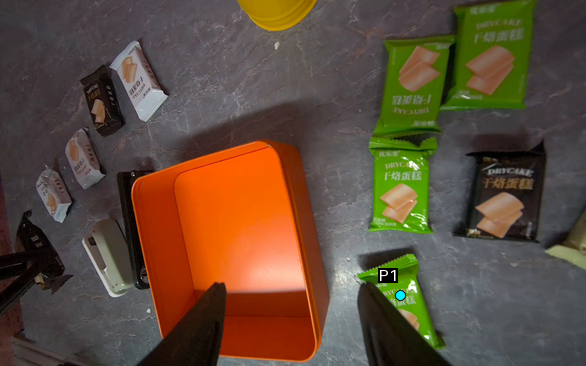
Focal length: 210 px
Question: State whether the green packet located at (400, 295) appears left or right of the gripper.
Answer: Right.

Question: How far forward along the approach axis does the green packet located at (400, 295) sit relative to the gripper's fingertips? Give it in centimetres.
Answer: 6.2 cm.

